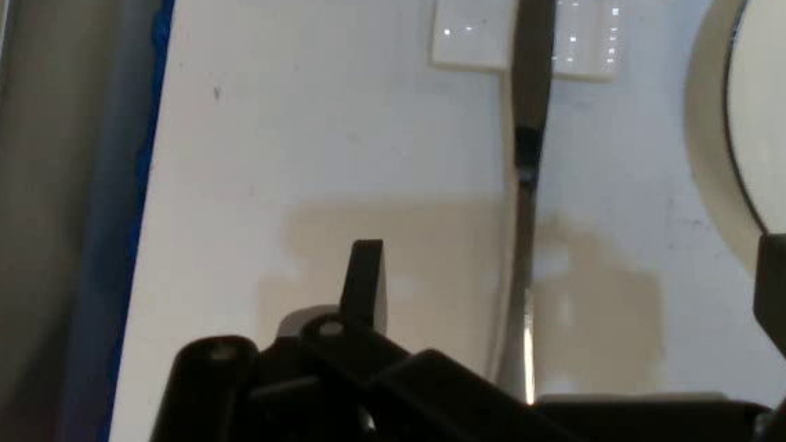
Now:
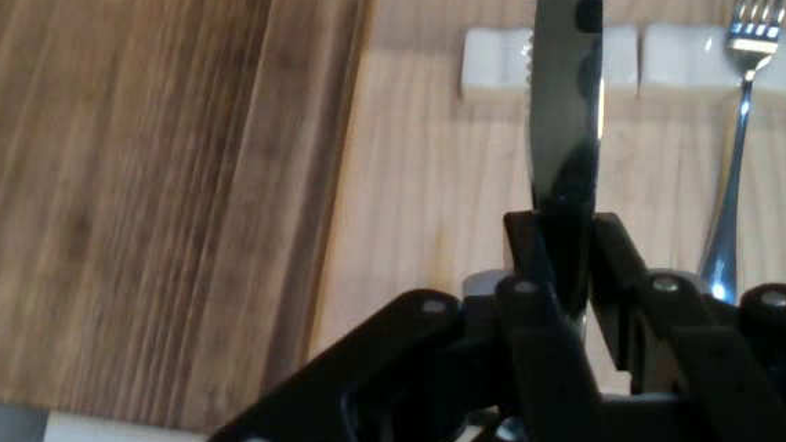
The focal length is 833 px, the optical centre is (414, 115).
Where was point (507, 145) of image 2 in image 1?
out of view
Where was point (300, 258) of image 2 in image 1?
out of view
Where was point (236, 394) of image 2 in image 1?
out of view
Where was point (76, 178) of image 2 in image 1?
out of view
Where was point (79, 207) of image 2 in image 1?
out of view
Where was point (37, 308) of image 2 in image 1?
out of view
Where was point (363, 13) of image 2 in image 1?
out of view
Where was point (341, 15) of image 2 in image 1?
out of view
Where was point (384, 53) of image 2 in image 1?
out of view
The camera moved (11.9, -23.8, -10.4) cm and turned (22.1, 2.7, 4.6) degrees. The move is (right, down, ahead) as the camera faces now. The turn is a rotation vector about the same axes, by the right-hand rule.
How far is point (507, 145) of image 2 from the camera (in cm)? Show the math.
In image 1: out of view, so can't triangulate
Estimated depth: about 51.1 cm
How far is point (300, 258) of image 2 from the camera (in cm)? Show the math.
In image 1: out of view, so can't triangulate
Estimated depth: about 39.4 cm
